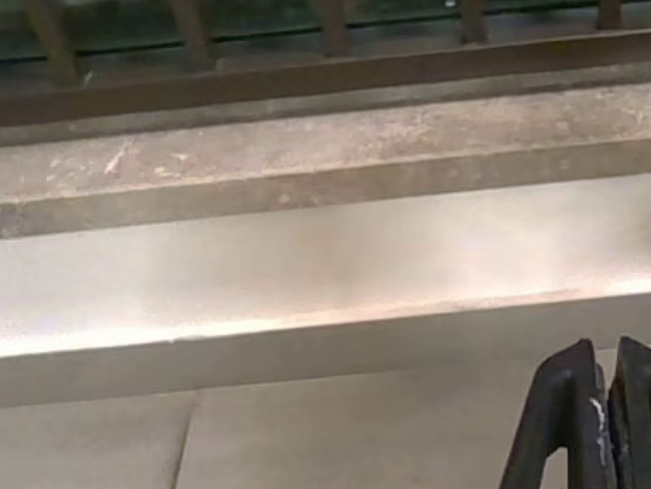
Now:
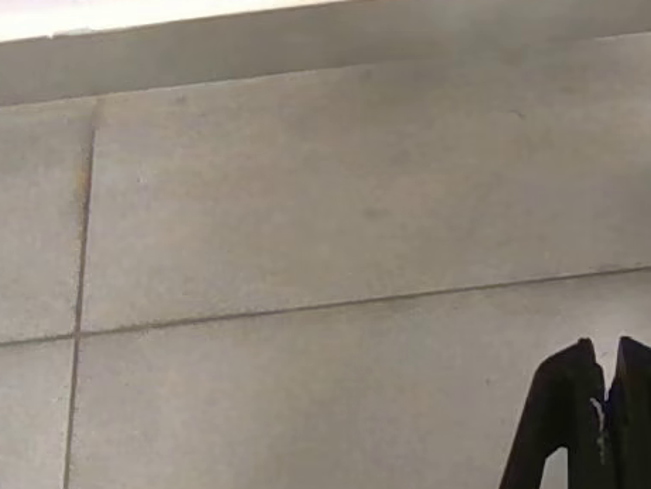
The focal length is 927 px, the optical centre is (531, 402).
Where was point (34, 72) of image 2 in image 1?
[150, 371]
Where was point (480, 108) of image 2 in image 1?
[507, 401]
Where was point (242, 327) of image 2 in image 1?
out of view
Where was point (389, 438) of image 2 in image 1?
out of view
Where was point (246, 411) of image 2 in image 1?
out of view
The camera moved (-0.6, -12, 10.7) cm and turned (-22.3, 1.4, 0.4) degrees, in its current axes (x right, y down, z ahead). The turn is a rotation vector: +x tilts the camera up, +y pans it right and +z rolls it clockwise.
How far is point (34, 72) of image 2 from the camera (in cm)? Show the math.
In image 1: (150, 371)
Lens distortion: too large to triangulate
Estimated depth ≈ 79.8 cm
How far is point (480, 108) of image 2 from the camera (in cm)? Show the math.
In image 1: (507, 401)
Lens distortion: small
With the camera's turn undone = (507, 401) rotated by (22.3, -1.4, -0.4) degrees = (480, 21)
Disparity in y = 21 - 108 = -87 px
Pixels from centre = 21 - 402 = -381 px
Depth = (focal length * move down - pixels from centre * move ahead) / disparity = (927 * (-12) - (-381) * 10.7) / (-87) = (-11124 - (-4076.7)) / (-87) = -7047.3 / (-87) = 81.0 cm
